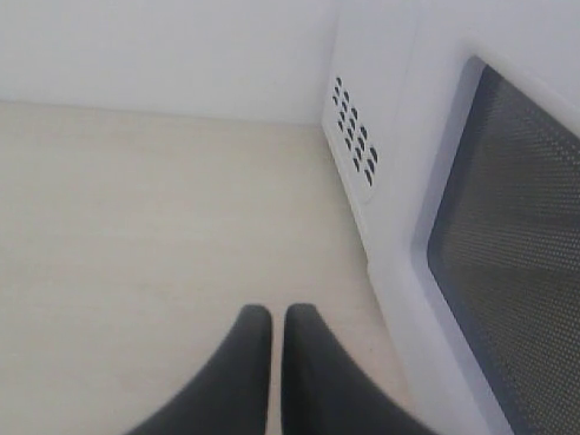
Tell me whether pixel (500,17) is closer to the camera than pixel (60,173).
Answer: Yes.
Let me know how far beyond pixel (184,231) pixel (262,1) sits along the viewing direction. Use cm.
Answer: 11.9
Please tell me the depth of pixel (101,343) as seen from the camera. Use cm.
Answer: 36.0
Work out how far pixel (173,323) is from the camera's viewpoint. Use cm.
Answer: 38.1
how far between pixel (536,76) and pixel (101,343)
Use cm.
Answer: 28.3
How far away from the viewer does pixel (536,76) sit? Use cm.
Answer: 23.2
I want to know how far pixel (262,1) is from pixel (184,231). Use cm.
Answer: 26.6
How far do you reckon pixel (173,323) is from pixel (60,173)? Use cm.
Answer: 22.0
